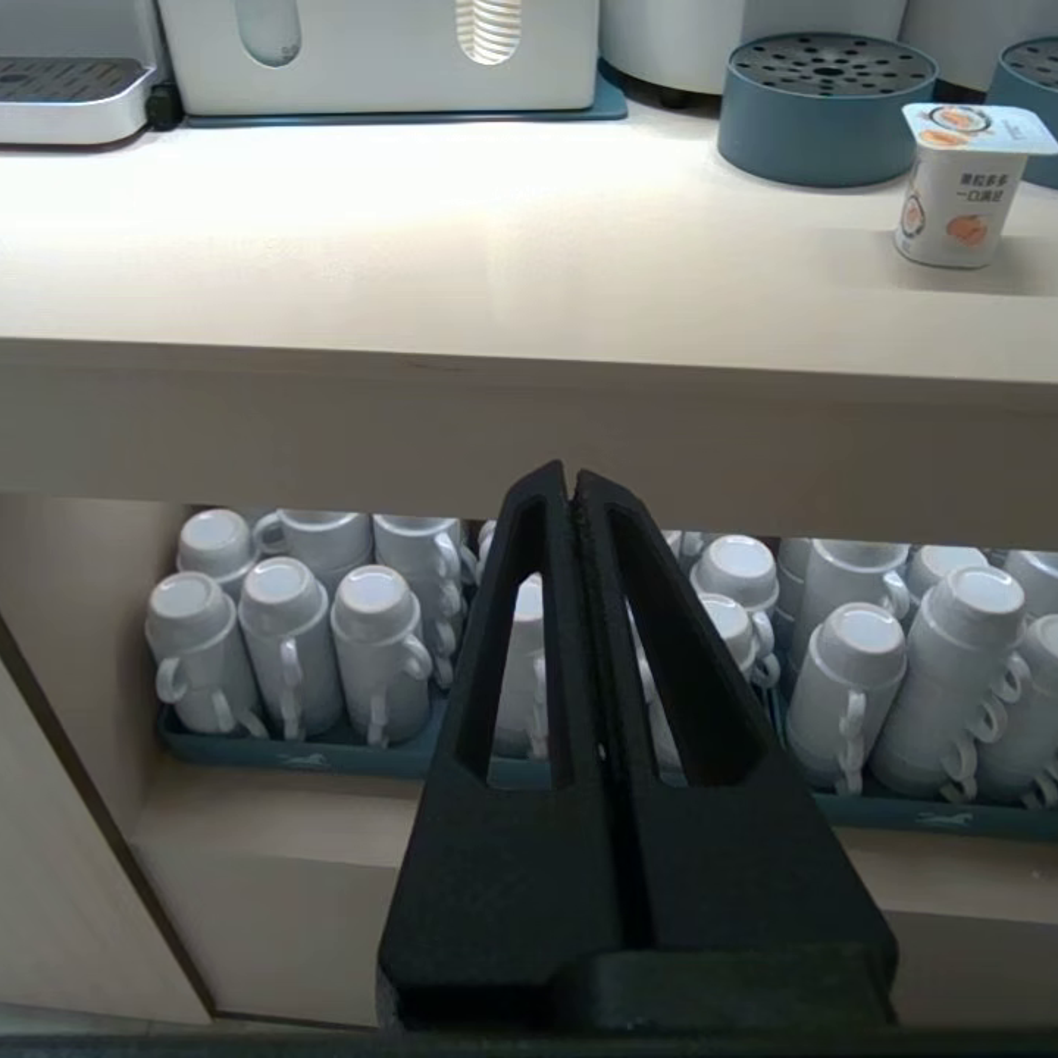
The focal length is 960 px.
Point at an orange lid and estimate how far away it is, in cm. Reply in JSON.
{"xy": [986, 130], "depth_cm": 44.8}
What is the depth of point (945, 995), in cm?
83.1
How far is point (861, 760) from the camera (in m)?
0.750
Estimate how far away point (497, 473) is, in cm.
46.5
